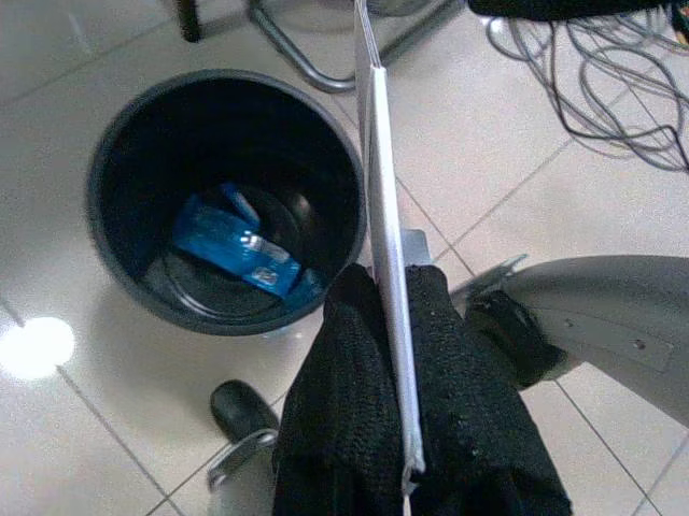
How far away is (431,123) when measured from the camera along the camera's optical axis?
2.539ft

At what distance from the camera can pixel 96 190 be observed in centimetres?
37.3

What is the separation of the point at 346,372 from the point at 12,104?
0.747 m

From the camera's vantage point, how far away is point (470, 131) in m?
0.799

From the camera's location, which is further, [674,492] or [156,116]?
[674,492]

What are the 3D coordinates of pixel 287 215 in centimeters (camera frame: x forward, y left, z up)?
(68.4, 9.8, 6.8)

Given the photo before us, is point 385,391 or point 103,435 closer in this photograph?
point 385,391

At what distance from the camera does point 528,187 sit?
0.816 m

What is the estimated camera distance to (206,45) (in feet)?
2.184

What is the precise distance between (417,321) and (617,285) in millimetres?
242

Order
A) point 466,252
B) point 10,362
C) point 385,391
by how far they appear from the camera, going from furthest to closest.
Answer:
point 466,252 > point 10,362 > point 385,391

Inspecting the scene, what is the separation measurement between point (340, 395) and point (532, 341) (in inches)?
11.42

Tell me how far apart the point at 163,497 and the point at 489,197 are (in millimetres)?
695

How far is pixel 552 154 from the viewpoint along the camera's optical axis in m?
0.849

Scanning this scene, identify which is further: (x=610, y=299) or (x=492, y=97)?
(x=492, y=97)

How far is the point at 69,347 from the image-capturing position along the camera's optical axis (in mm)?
569

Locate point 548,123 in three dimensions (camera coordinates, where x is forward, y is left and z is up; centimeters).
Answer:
(86.1, -39.6, 27.1)

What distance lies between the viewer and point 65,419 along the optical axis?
0.557 meters

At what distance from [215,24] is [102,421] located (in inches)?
23.66

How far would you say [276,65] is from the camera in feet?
2.224

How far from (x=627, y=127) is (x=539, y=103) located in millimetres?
219

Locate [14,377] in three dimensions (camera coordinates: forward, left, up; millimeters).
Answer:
(551, 431, -153)

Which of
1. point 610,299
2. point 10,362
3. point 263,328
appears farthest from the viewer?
point 10,362
